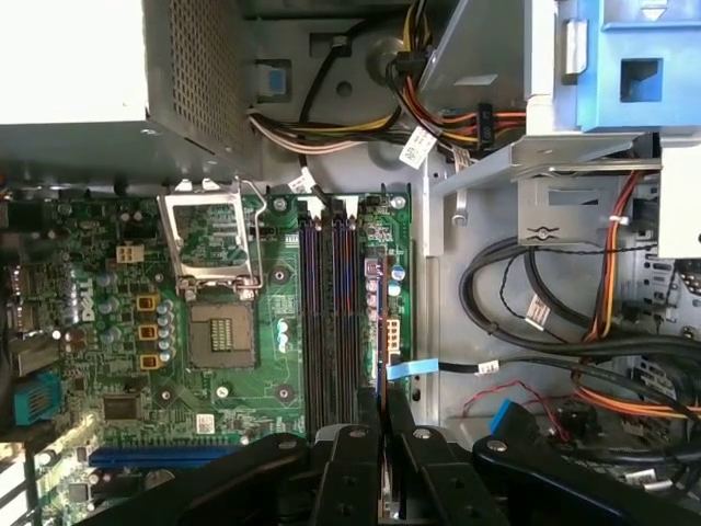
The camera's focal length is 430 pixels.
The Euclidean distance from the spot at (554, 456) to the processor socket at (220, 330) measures 0.212 m.
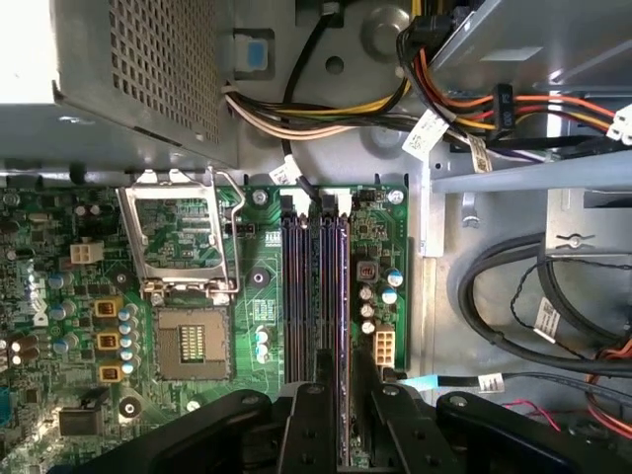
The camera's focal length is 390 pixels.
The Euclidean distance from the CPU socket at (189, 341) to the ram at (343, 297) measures 0.090 m.
